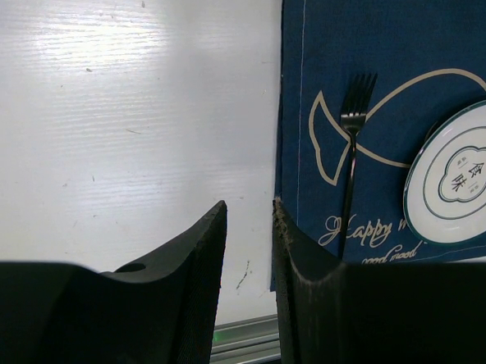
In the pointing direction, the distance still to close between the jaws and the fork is 15.9 cm.
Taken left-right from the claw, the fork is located 9.4 cm right.
